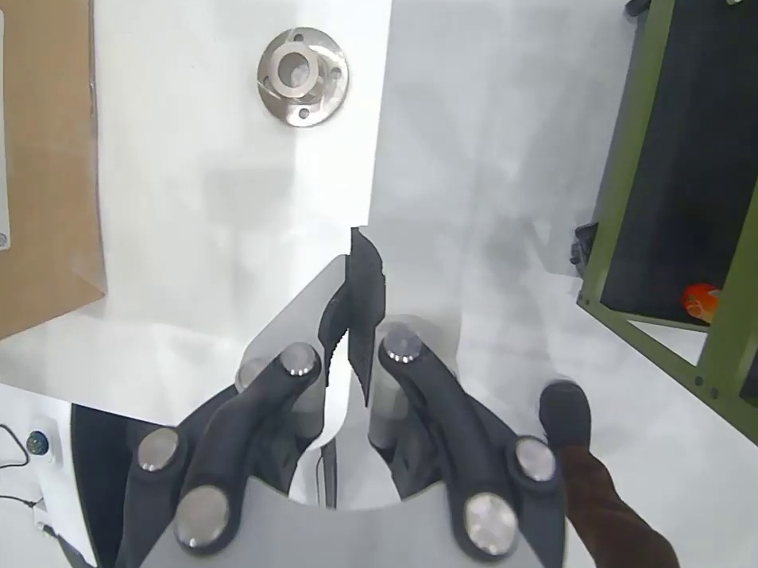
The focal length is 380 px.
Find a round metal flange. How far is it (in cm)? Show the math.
Location: (303, 78)
Edge pixels: (276, 117), (329, 37)
Span in the image = √((329 − 276)² + (117 − 37)²) = 96 px
Actual span ≈ 5.5 cm
Distance from the camera = focal length × actual span ÷ span in the image = 380 × 5.5 ÷ 96 = 21.8 cm
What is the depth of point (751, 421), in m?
0.326
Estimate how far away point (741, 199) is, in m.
0.618
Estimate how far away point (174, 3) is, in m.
0.235
